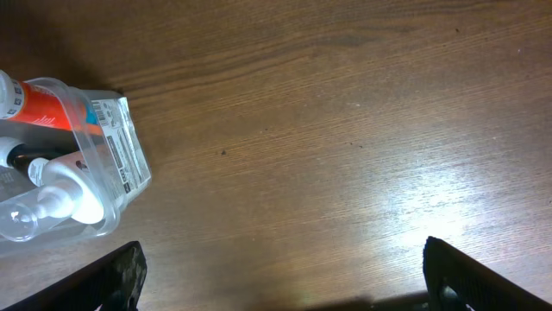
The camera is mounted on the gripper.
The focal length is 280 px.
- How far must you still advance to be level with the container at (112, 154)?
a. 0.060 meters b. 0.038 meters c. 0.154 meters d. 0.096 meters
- c
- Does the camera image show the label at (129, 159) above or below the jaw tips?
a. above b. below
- a
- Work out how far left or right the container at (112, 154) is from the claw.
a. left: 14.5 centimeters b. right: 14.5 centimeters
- a
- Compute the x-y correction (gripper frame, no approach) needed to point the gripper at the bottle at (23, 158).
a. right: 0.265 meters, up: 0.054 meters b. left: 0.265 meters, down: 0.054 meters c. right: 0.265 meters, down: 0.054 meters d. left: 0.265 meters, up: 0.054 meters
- b
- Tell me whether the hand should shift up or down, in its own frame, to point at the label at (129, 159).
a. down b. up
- a
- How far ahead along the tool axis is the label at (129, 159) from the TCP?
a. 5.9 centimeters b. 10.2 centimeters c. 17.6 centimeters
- c
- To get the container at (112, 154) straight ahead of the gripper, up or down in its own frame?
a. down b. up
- a
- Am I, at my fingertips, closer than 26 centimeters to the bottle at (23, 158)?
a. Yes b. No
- b
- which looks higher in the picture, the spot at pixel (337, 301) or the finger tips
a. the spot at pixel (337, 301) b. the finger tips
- b
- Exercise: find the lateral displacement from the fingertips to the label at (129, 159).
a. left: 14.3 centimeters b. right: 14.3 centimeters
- a
